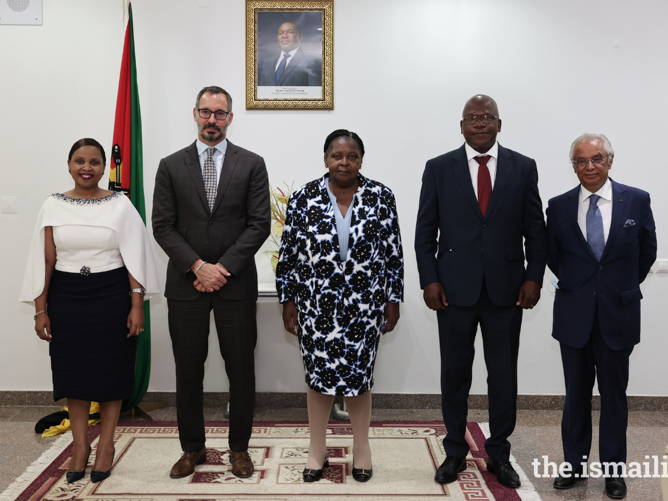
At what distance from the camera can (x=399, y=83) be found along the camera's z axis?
404 centimetres

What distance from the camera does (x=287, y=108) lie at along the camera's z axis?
4.06m

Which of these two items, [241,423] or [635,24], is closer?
[241,423]

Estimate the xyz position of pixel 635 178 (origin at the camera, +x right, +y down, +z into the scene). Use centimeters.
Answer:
(217, -52, 405)

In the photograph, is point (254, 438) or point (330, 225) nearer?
point (330, 225)

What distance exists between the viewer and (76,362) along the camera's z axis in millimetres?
2839

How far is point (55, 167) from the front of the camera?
4128mm

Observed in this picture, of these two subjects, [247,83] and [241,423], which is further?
[247,83]

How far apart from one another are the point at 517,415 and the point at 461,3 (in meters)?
2.96

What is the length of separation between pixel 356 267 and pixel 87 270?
133cm

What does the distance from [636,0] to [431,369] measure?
3002mm

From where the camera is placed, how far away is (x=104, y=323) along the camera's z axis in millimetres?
2841

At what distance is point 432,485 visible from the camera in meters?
2.81

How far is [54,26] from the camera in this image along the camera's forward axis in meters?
4.06

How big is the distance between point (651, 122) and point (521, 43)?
109 cm

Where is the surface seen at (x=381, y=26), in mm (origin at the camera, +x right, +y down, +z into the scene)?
(334, -1584, 4008)

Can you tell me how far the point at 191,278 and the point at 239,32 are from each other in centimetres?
205

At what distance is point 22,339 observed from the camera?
4198 mm

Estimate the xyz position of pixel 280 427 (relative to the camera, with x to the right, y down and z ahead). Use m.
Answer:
(-0.34, 1.15, 3.68)

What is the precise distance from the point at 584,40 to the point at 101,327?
12.0ft

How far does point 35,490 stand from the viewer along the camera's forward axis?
2.79 metres
